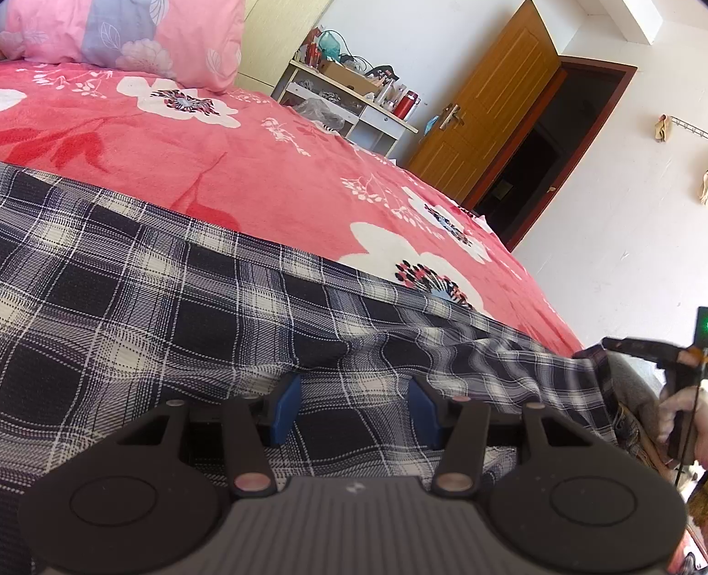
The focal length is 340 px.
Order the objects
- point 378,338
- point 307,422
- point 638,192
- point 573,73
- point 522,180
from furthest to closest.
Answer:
point 522,180
point 573,73
point 638,192
point 378,338
point 307,422

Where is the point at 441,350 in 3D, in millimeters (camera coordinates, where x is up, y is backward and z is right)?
(-45, -238, 63)

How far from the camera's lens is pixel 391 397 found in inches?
6.79

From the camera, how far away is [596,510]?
0.04 m

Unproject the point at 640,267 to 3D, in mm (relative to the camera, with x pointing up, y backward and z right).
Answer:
(111, -1156, 1311)

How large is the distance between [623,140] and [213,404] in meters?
2.21

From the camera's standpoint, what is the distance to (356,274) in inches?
10.41

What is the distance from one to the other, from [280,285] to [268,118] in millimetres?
526

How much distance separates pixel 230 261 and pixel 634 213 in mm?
1839

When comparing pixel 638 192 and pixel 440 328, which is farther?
pixel 638 192

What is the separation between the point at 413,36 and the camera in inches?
72.20

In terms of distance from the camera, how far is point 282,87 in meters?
1.66

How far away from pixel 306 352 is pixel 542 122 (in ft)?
9.74

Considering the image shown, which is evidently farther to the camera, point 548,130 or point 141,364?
point 548,130

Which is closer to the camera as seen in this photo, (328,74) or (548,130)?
(328,74)

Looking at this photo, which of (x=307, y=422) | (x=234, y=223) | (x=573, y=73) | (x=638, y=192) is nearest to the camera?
(x=307, y=422)

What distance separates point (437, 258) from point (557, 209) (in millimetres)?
1739

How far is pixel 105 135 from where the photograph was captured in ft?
0.76

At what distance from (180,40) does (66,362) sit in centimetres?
61.3

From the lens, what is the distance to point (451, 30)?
182.3 centimetres

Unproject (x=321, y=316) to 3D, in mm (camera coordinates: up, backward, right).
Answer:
(-17, -201, -19)

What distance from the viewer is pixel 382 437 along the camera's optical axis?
14.7cm

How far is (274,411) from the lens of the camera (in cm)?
9.8
